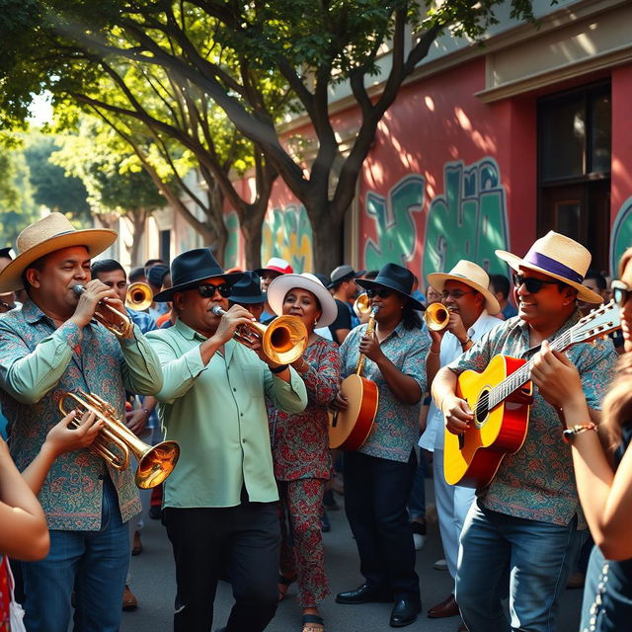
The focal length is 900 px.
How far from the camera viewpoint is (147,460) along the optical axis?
12.2 feet

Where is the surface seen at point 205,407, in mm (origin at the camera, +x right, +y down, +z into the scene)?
(-536, 444, 4391)

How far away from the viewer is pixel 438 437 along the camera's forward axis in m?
6.03

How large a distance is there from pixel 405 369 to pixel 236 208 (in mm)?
10731

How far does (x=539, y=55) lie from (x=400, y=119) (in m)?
3.73

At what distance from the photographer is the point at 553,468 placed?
12.7 ft

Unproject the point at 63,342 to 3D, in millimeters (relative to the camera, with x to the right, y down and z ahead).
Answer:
(-1013, 105, 3625)

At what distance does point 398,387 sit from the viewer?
5680mm

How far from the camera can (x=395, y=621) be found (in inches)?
223

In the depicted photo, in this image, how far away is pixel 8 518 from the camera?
2.43m

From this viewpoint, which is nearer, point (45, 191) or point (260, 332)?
point (260, 332)

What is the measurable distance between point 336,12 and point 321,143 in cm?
198

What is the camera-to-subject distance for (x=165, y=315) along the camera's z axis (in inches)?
361

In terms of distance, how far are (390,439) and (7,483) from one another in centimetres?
351

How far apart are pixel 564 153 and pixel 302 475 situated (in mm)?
7556

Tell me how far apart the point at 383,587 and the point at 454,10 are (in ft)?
23.7

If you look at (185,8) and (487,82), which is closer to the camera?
(487,82)

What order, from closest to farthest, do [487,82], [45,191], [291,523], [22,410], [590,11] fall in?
[22,410] < [291,523] < [590,11] < [487,82] < [45,191]

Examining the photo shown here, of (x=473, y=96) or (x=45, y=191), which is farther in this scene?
(x=45, y=191)

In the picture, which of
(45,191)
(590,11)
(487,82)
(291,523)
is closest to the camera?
(291,523)

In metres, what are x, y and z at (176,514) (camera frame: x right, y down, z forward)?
(-0.67, 0.96, 4.34)

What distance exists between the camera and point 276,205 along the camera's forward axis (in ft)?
66.0

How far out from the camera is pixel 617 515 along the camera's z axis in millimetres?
2404
